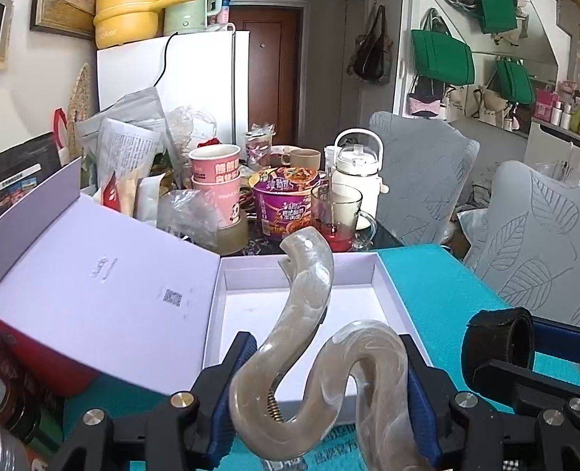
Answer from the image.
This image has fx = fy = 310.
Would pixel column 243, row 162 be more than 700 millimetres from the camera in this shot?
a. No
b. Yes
b
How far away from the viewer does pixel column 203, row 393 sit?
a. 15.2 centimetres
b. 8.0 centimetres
b
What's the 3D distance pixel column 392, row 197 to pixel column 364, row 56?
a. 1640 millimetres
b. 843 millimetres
a
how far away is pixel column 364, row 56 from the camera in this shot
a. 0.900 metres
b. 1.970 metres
b
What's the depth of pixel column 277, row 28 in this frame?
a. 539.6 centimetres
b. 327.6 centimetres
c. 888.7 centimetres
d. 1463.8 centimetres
b
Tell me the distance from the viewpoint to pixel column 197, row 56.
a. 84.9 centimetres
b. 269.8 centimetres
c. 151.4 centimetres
a
